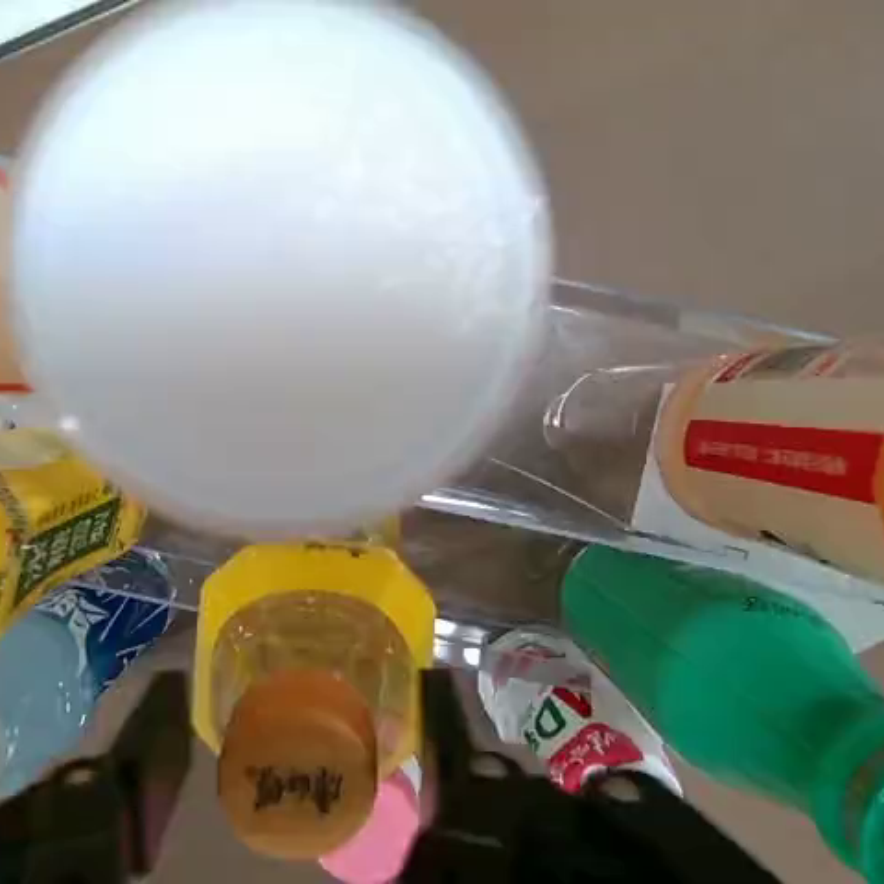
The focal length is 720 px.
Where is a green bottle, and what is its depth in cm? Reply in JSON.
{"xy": [739, 673], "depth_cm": 21.0}
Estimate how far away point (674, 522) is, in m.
0.24
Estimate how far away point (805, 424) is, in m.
0.17
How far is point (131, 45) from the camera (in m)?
0.05
